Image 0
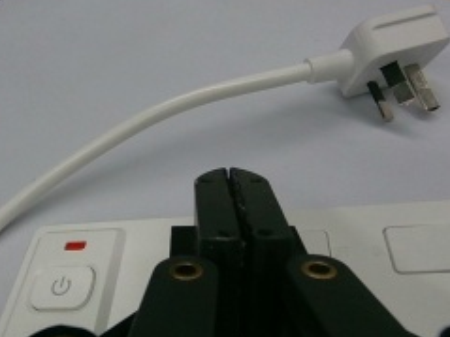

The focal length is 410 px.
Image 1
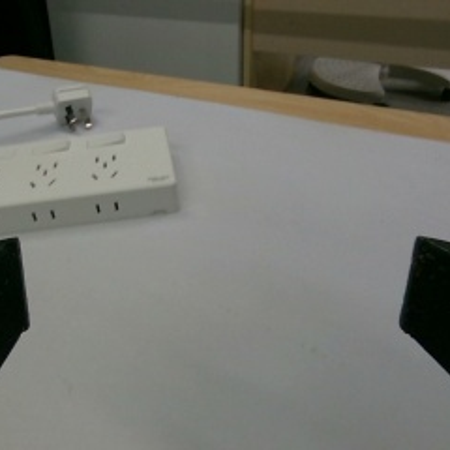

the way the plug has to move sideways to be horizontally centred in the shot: right.
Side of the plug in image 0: right.
